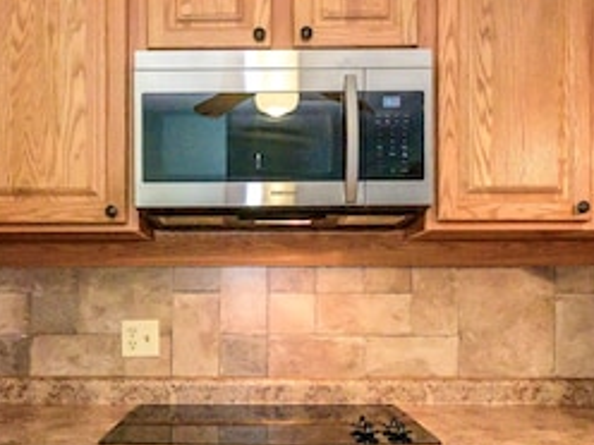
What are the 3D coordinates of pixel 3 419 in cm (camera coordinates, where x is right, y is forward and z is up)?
(-77, 200, -52)

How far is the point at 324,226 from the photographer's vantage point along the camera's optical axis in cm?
226

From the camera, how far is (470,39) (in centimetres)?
210

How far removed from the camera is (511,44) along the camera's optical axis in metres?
2.10

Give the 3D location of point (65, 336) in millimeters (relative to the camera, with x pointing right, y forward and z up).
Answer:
(-689, 2287, -340)

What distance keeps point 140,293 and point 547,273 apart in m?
1.21

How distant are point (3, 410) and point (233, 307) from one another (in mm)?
718

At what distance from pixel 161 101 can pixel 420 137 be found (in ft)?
2.16

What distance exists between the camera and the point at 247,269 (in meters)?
2.32

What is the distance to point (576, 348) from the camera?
7.73 ft

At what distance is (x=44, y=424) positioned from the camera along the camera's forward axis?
1950 mm

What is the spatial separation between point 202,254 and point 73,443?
0.74m

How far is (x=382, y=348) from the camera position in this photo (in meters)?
2.32

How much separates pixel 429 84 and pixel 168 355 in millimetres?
1050

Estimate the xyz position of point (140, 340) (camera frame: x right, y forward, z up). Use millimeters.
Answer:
(-466, 2289, -353)

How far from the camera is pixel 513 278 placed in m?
2.37

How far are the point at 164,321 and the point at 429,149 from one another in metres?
0.91

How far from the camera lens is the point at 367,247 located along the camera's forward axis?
2.33 meters
